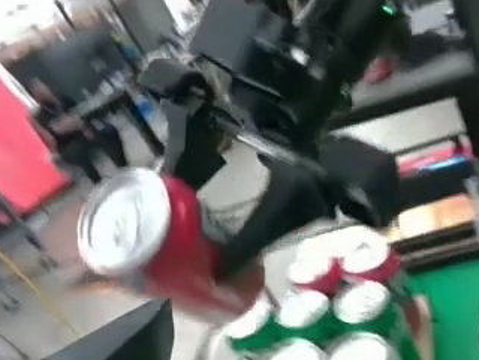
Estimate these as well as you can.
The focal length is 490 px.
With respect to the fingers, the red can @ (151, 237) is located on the left.
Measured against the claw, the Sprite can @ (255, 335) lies left.
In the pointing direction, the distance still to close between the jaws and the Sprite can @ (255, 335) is 353 mm.
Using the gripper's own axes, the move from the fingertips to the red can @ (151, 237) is 74 mm to the left, 24 mm down and 121 mm forward.
